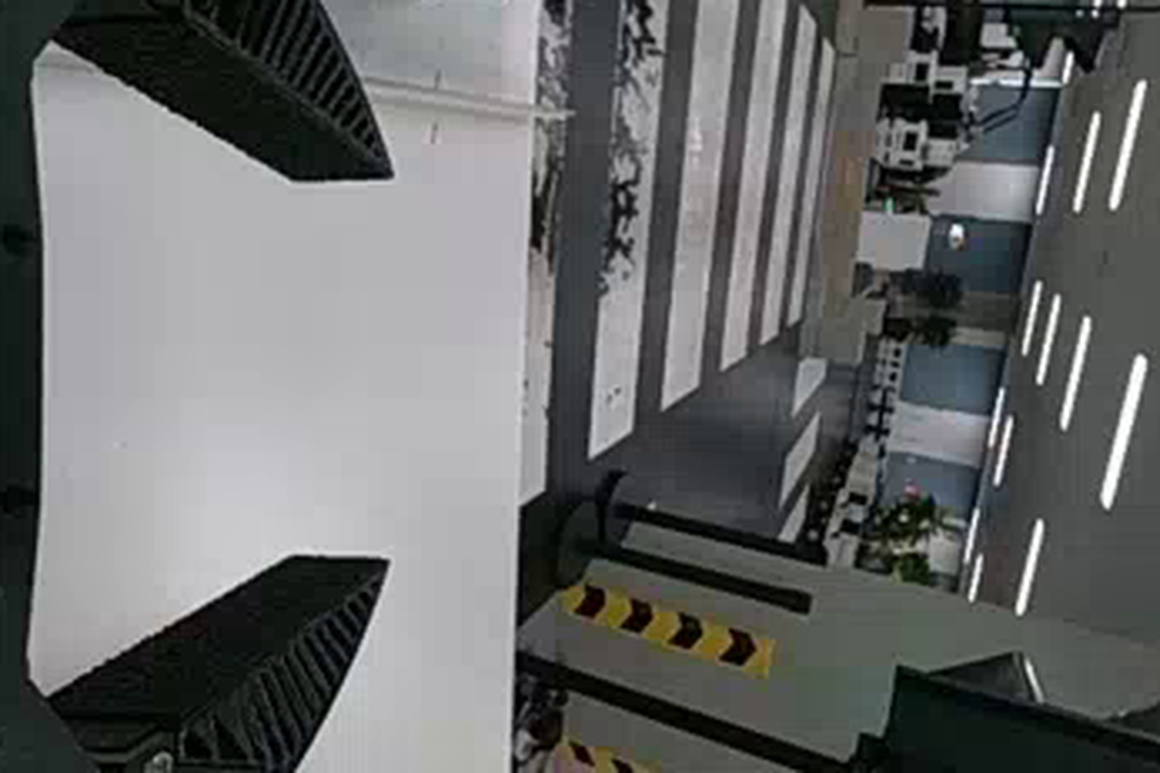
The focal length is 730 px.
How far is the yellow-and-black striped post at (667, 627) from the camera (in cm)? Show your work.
Physical span ≈ 78.5 cm
Opposite edges: (563, 595), (771, 659)
Span in the image = √((771 - 563)² + (659 - 595)²) = 218 px
Distance from the camera = focal length × physical span / span in the image = 730 × 78.5 / 218 = 262.9 cm
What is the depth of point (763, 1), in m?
3.822
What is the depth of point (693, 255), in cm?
346.6
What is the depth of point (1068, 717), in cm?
151.6
